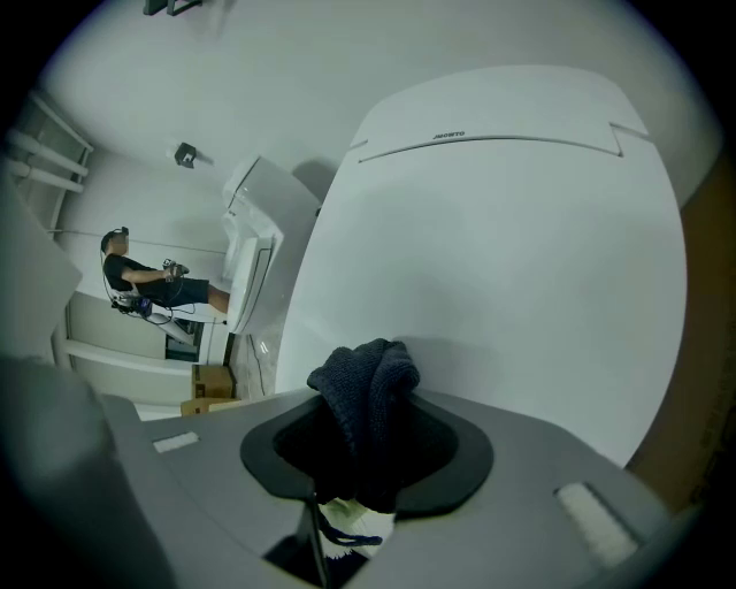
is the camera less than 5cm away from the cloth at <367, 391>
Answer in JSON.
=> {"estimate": false}
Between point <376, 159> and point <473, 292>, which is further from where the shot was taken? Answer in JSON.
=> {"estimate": "point <376, 159>"}
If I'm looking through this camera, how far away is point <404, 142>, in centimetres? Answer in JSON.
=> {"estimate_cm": 16.9}
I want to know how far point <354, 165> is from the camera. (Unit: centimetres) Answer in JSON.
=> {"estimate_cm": 22.3}
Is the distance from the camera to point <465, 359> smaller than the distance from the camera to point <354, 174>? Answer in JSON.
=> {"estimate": true}
